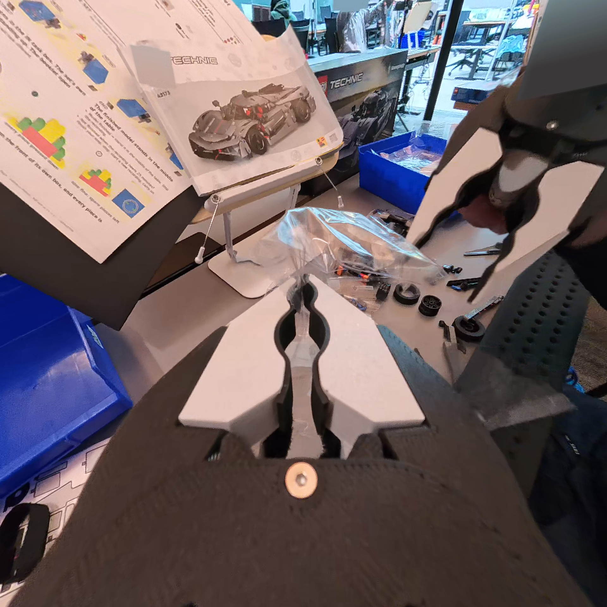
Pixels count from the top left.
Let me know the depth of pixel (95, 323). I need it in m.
0.449 metres
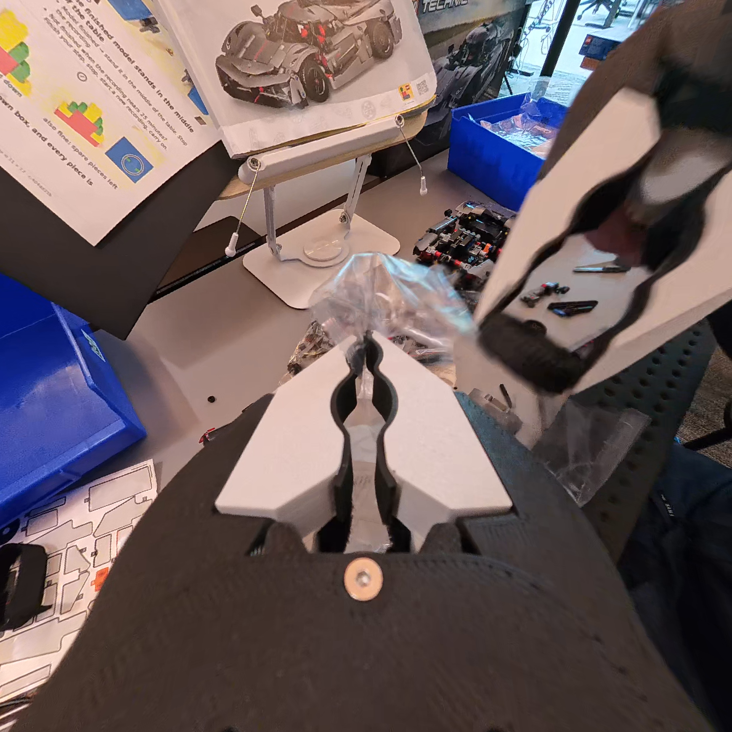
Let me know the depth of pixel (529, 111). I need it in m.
0.641 metres
